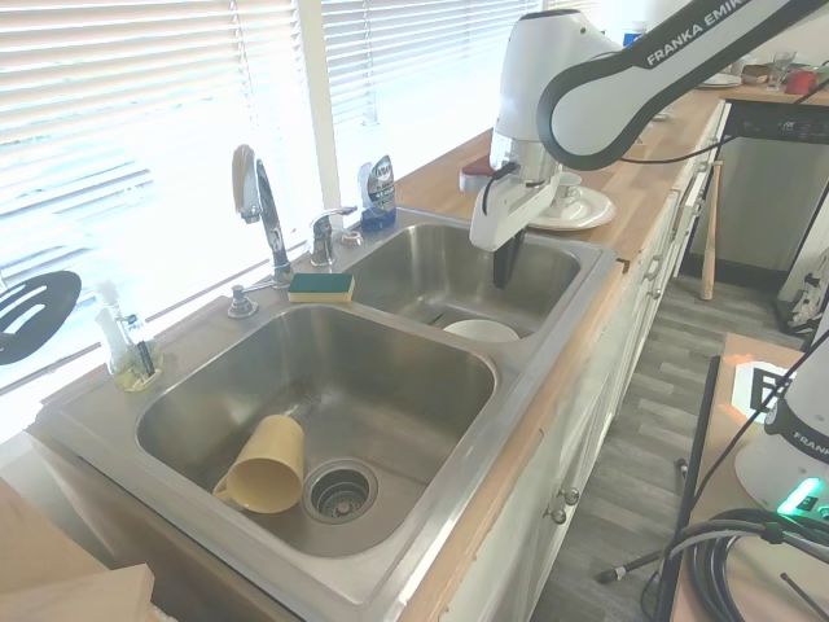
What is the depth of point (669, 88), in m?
0.44
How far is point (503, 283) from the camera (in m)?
0.74
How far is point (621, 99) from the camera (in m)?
0.46
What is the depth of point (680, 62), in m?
0.43
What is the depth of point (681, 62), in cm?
43.3
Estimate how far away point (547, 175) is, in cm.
62.7
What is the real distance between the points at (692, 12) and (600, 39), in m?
0.13
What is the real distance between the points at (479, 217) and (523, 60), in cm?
17.5
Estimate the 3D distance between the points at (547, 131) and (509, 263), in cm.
24.1
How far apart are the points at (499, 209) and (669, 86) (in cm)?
21.2
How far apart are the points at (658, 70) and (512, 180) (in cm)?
20.8
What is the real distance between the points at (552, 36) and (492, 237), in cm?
22.1
